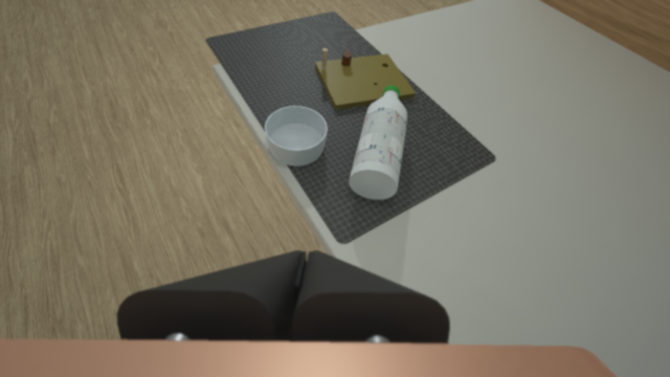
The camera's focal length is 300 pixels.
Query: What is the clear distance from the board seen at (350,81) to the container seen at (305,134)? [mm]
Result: approximately 66 mm
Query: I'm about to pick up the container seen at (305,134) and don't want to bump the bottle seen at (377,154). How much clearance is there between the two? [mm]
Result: approximately 52 mm
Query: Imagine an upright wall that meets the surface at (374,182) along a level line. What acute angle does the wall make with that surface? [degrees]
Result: approximately 0°
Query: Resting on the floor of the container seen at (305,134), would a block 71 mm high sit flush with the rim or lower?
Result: no
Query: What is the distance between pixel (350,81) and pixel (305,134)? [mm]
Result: approximately 167 mm
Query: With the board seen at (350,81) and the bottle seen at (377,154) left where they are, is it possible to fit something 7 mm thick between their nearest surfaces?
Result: yes
